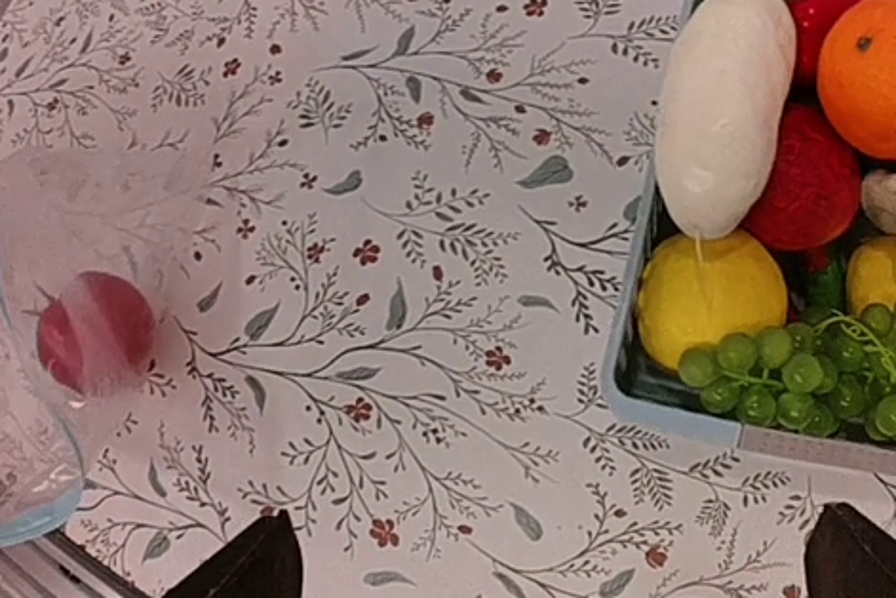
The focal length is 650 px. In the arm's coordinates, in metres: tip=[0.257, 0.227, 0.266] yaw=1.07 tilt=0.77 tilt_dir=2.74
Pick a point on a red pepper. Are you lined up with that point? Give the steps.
Red pepper: pixel (815, 14)
Where the gripper would land if it went straight down: (598, 468)
Error right in the image ≈ 0.124 m
Error up in the image ≈ 0.211 m
Image right, in the arm's axes = (cos(yaw), sin(yaw)) = (cos(1.07), sin(1.07)) = (0.480, 0.877)
Image up, in the arm's axes = (-sin(yaw), cos(yaw)) = (-0.877, 0.480)
Move = error right × image right + error up × image up = 0.124 × (0.480, 0.877) + 0.211 × (-0.877, 0.480) = (-0.126, 0.210) m
Goal = tip + move = (0.257, 0.227) + (-0.126, 0.210) = (0.131, 0.437) m
Length of the move = √((-0.126)² + 0.210²) = 0.245 m
Lined up (within 0.02 m)? 0.245 ≥ 0.02, so no
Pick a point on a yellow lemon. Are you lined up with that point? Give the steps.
Yellow lemon: pixel (691, 301)
Where the gripper would land if it went straight down: (598, 468)
Error right in the image ≈ 0.046 m
Error up in the image ≈ 0.076 m
Image right, in the arm's axes = (cos(yaw), sin(yaw)) = (cos(1.07), sin(1.07)) = (0.480, 0.877)
Image up, in the arm's axes = (-sin(yaw), cos(yaw)) = (-0.877, 0.480)
Move = error right × image right + error up × image up = 0.046 × (0.480, 0.877) + 0.076 × (-0.877, 0.480) = (-0.045, 0.077) m
Goal = tip + move = (0.257, 0.227) + (-0.045, 0.077) = (0.212, 0.304) m
Length of the move = √((-0.045)² + 0.077²) = 0.089 m
Lined up (within 0.02 m)? 0.089 ≥ 0.02, so no
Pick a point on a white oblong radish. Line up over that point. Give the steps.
White oblong radish: pixel (725, 86)
Where the gripper would land if it went straight down: (598, 468)
Error right in the image ≈ 0.064 m
Error up in the image ≈ 0.156 m
Image right, in the arm's axes = (cos(yaw), sin(yaw)) = (cos(1.07), sin(1.07)) = (0.480, 0.877)
Image up, in the arm's axes = (-sin(yaw), cos(yaw)) = (-0.877, 0.480)
Move = error right × image right + error up × image up = 0.064 × (0.480, 0.877) + 0.156 × (-0.877, 0.480) = (-0.106, 0.131) m
Goal = tip + move = (0.257, 0.227) + (-0.106, 0.131) = (0.151, 0.358) m
Length of the move = √((-0.106)² + 0.131²) = 0.169 m
Lined up to begin with (within 0.02 m)? 0.169 ≥ 0.02, so no
